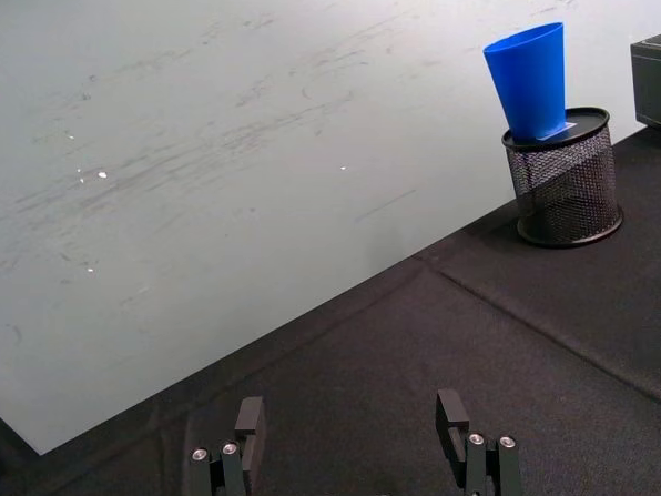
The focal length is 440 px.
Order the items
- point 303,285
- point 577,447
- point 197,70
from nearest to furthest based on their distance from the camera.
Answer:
point 577,447 → point 197,70 → point 303,285

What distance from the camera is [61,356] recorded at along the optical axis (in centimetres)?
66.0

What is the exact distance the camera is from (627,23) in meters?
0.75

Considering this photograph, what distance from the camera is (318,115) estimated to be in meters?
0.65

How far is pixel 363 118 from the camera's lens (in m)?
0.67

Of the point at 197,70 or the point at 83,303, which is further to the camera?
the point at 83,303

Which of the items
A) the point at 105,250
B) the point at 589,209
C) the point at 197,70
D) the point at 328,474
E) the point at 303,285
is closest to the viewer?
the point at 328,474

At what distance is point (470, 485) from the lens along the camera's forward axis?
13.5 centimetres

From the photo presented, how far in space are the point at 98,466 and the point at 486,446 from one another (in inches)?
13.62

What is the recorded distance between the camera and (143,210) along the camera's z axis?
2.050 feet

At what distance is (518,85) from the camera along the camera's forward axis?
1.148 feet

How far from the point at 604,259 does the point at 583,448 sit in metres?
0.18

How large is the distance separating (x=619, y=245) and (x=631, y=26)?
2.096ft

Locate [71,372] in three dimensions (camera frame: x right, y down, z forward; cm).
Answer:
(-39.7, 19.0, 67.2)

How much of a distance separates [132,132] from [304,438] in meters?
0.47

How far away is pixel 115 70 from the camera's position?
21.97 inches

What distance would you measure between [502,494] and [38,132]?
25.30 inches

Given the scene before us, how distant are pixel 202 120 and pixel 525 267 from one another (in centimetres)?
46.1

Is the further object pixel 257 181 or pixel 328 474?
pixel 257 181

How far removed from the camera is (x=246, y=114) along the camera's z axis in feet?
2.04

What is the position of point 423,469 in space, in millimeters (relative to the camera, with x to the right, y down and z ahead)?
(54, 129, 255)

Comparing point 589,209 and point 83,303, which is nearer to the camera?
point 589,209

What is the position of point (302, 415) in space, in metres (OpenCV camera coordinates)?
(-0.021, 0.125, 0.329)
